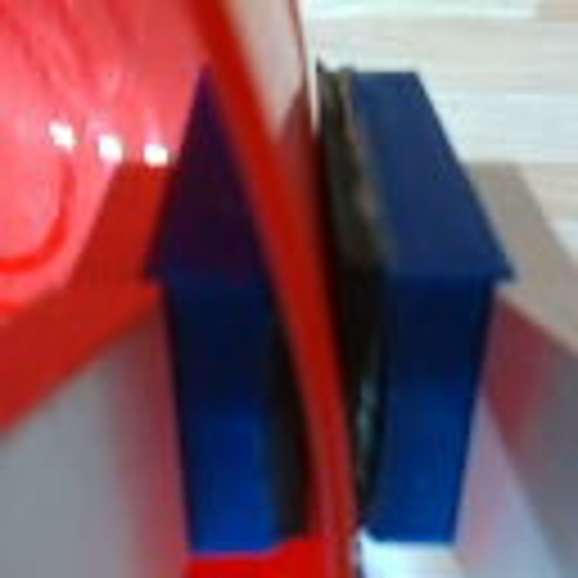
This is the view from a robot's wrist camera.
I want to know how far the point at 413,24 is from the camera.
Options: 9.3 cm | 31.4 cm | 17.1 cm
Answer:
31.4 cm
What depth would a depth sensor at the camera report for the point at 467,119?
Options: 18.3 cm | 65.0 cm | 34.5 cm | 122.4 cm
Answer:
34.5 cm
Estimate the distance that separates the point at 413,24 and the point at 480,74.
Options: 1.1 cm | 2.3 cm | 4.8 cm
Answer:
4.8 cm
the depth at the point at 480,74?
Options: 152.6 cm | 33.0 cm | 15.3 cm | 70.9 cm
Answer:
33.0 cm
Work out how far the point at 562,205 is from the camera's viewpoint.
Options: 67.4 cm | 37.7 cm
Answer:
37.7 cm
Could you estimate how far the point at 489,74 is from the camera?
Options: 32.9 cm | 49.3 cm
Answer:
32.9 cm
